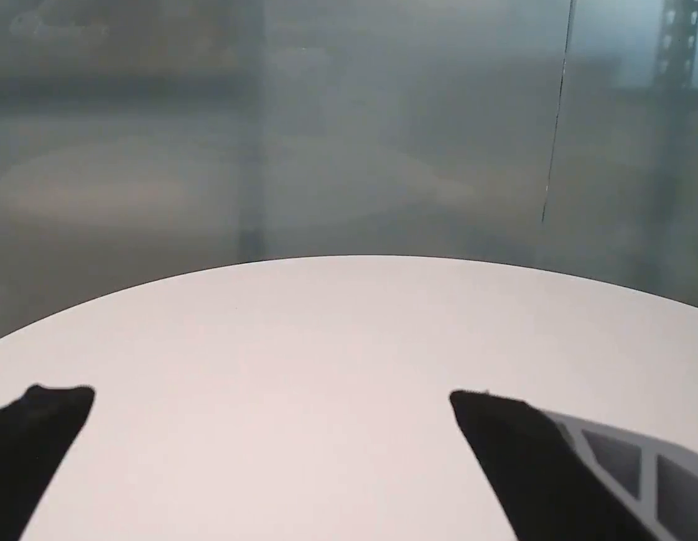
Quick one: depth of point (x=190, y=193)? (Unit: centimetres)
Roughly 79.0 cm.
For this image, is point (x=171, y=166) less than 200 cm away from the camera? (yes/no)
Yes.
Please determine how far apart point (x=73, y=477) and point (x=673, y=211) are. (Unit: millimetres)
About 1065 mm apart.
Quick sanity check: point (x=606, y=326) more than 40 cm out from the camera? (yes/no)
Yes.
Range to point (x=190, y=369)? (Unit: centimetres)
About 50.8 cm.
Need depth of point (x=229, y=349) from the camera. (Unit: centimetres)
54.5 cm or so.
